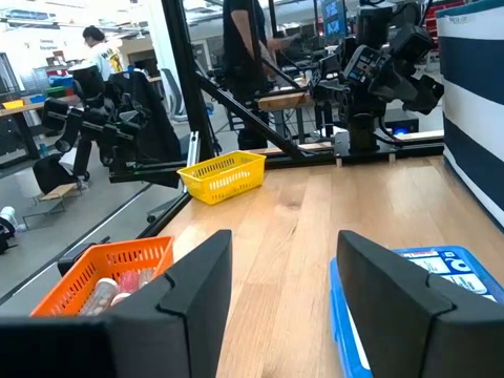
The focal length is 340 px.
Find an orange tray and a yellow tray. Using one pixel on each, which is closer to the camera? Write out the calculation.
Orange tray: pixel (112, 258), depth ≈ 42.8 cm
Yellow tray: pixel (224, 176), depth ≈ 64.1 cm
Compare the depths: 42.8 < 64.1
Closer: orange tray
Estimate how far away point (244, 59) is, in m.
1.786
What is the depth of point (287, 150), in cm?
76.8
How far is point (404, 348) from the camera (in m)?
0.069
